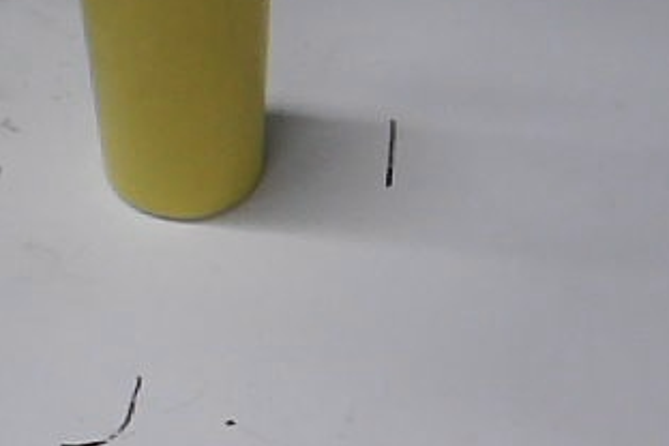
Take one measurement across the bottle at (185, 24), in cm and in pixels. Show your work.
True span: about 5.8 cm
Edges: (86, 24), (266, 24)
Span in the image = 266 - 86 = 180 px
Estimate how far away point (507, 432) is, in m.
0.38
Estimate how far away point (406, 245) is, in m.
0.42
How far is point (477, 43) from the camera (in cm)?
49.2
